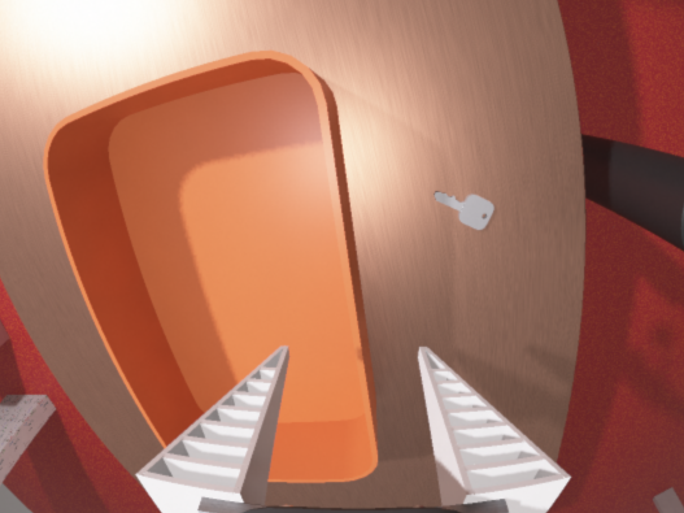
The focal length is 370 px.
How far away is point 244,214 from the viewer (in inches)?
10.22

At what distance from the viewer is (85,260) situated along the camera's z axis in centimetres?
21.5

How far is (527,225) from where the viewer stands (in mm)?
253

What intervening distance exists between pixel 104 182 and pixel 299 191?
156 millimetres

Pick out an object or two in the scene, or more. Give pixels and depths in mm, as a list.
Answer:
- bin (223, 252): 272 mm
- key (469, 208): 248 mm

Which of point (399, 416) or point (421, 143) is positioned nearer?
point (421, 143)

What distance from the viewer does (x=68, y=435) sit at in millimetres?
1560

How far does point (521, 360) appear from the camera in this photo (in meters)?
0.300

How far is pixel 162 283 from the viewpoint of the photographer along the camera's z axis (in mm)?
286

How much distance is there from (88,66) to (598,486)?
2.657 metres

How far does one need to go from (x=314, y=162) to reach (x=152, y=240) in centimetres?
14.7

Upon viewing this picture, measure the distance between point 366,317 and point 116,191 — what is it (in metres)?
0.229

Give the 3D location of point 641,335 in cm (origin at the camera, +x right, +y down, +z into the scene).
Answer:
(119.2, 30.7, 109.5)

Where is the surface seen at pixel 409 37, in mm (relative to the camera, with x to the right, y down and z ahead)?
(43, -145, 209)

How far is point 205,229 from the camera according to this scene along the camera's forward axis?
0.871 feet

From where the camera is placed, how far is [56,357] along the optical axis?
34.1cm

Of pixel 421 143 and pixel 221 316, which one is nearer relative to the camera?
pixel 421 143

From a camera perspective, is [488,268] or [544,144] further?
[488,268]
